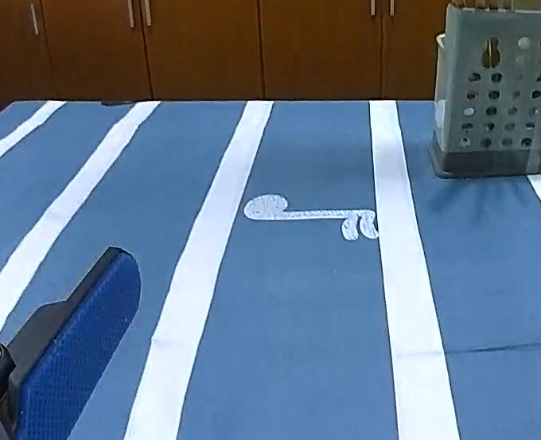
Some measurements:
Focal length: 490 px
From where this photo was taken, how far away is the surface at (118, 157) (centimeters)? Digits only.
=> 44.2
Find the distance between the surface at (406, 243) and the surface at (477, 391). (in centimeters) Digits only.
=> 12.5
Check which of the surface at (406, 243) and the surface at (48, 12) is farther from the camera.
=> surface at (48, 12)
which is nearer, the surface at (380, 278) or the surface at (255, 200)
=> surface at (380, 278)
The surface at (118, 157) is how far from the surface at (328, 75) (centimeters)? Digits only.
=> 115.7
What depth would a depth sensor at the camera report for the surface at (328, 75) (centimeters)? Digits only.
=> 148.0
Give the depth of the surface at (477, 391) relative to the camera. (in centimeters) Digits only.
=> 22.2
